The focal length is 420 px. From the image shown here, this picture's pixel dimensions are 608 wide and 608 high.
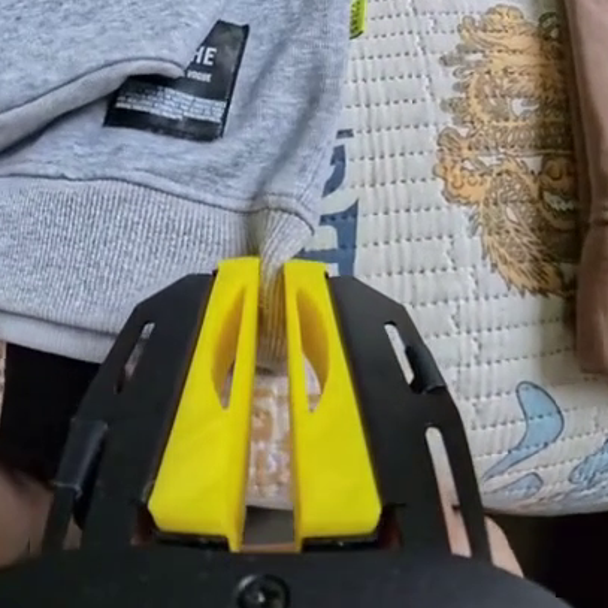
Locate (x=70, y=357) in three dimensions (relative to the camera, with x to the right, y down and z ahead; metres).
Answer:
(-0.172, 0.042, 0.285)

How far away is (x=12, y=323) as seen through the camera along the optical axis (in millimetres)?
257

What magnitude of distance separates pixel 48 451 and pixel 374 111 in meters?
0.39

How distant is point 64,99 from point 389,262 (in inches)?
10.05

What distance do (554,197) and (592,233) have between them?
5.3 centimetres

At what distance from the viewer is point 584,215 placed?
0.901 ft

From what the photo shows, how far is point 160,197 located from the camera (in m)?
0.27

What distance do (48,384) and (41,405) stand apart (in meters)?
0.02

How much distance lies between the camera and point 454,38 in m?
0.31

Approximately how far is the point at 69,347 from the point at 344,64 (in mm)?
285

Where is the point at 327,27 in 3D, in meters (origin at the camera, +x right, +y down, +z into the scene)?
(0.022, -0.214, 0.289)

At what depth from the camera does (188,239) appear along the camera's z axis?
0.898 ft

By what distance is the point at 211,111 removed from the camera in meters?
0.29

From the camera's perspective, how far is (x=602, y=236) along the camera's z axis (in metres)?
0.24

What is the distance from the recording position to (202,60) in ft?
0.96

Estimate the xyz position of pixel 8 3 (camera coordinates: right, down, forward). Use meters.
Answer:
(-0.248, -0.253, 0.246)

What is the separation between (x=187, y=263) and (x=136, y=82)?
146 mm

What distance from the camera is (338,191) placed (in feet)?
0.99
